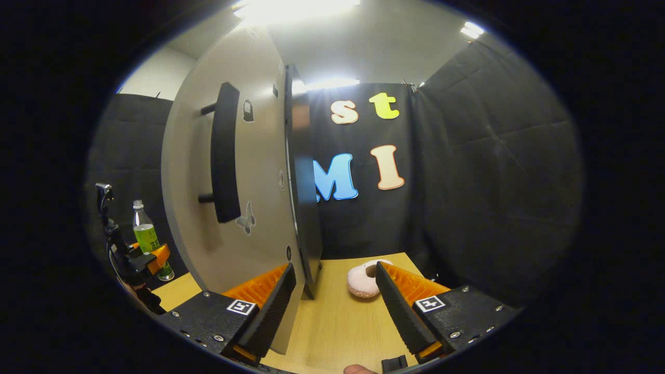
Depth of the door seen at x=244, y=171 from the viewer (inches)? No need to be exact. 8
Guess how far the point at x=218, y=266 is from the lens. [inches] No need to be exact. 5
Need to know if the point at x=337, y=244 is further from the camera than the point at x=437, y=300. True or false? True.
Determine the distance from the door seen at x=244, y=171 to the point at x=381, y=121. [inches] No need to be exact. 41
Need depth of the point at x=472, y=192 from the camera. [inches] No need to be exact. 23
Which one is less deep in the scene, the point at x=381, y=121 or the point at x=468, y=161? point at x=468, y=161
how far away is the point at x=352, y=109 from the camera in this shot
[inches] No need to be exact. 41
